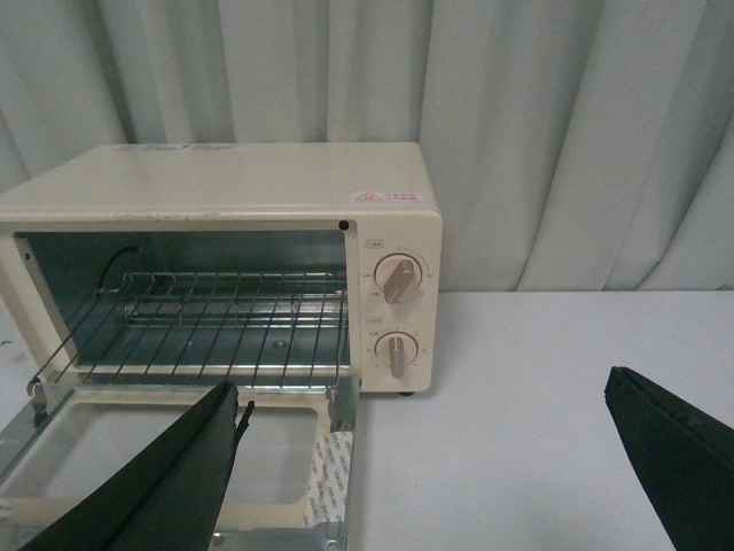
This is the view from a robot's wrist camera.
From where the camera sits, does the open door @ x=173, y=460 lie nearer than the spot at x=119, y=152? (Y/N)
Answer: Y
